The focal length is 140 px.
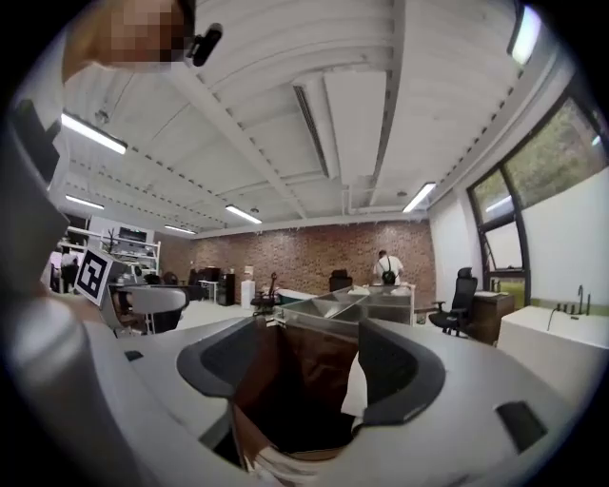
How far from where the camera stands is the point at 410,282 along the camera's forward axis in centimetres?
335.2

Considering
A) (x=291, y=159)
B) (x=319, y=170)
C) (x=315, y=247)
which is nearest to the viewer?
(x=291, y=159)

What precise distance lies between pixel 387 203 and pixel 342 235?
1.511 m

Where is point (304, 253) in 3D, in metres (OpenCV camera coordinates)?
(-0.062, 0.244, 4.153)

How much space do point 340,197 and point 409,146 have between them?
1823mm

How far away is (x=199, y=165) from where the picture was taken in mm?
1981

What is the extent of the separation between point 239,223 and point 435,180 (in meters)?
5.691

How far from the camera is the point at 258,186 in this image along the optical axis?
9.089 feet

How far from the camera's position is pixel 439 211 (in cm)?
289.4

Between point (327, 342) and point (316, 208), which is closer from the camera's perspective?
point (327, 342)

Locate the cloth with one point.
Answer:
[354, 386]

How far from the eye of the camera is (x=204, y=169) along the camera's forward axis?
2104mm

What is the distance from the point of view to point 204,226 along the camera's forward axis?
5.056 metres

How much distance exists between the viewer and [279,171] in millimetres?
2389

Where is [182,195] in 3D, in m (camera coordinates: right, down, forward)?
(-3.130, -1.248, 2.822)

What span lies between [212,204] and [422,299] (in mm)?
6347

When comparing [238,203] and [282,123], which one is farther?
[238,203]

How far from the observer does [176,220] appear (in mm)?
4238
